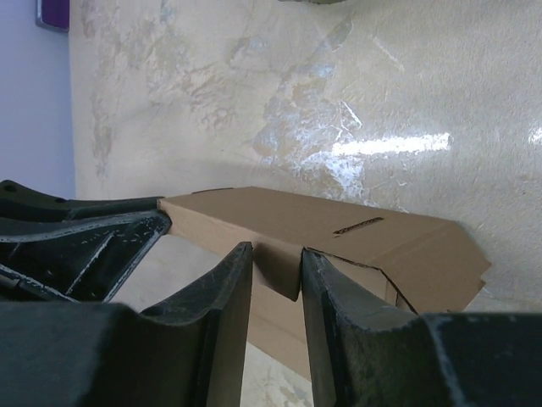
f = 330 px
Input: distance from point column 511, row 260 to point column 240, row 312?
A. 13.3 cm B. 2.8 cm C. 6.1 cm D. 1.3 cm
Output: A. 13.3 cm
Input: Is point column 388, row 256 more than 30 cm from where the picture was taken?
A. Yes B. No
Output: B. No
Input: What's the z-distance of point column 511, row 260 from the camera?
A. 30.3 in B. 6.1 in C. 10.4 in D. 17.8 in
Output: B. 6.1 in
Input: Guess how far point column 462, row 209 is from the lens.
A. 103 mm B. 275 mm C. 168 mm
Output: C. 168 mm
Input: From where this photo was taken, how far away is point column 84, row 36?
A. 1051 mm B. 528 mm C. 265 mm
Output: B. 528 mm
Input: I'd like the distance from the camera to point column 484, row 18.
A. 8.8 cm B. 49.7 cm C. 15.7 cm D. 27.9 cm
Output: C. 15.7 cm
